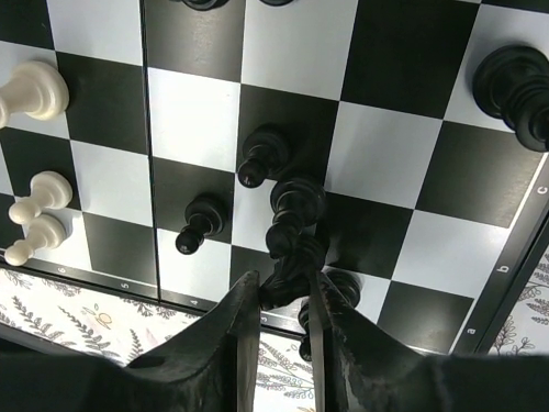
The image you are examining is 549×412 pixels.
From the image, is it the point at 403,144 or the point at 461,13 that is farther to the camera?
the point at 403,144

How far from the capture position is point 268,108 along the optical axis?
14.0 centimetres

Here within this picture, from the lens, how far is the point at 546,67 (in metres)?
0.110

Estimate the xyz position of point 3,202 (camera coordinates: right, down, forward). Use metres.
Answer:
(-0.117, -0.001, 0.188)

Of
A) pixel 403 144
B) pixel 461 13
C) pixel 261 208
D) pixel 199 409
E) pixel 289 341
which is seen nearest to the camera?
pixel 199 409

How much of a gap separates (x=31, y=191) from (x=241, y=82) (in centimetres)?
9.5

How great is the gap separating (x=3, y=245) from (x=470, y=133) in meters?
0.203

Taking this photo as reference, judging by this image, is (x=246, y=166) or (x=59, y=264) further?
(x=59, y=264)

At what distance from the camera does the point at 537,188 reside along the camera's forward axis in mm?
132

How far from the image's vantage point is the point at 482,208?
0.456ft

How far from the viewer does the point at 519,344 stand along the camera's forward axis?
0.182 meters

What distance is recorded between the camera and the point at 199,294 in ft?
0.618

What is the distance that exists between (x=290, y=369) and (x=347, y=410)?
165 millimetres

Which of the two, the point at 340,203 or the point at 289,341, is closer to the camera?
the point at 340,203

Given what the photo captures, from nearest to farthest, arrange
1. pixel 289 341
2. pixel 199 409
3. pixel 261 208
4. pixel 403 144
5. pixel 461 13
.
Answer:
pixel 199 409
pixel 461 13
pixel 403 144
pixel 261 208
pixel 289 341

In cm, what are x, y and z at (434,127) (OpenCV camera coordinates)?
(4.9, -2.4, 13.1)

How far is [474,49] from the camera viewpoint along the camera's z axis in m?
0.118

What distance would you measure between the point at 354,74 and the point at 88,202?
116 millimetres

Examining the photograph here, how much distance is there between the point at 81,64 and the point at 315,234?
9.9 centimetres

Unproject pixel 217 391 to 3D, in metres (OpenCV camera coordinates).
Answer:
(-0.010, 0.032, 0.073)

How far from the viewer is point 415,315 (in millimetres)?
167

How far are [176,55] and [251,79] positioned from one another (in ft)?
0.083

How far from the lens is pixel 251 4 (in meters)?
0.126
